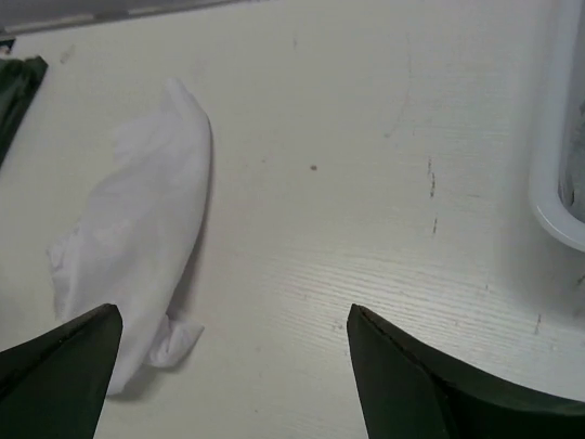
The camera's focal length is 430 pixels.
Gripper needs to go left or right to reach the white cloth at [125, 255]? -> left
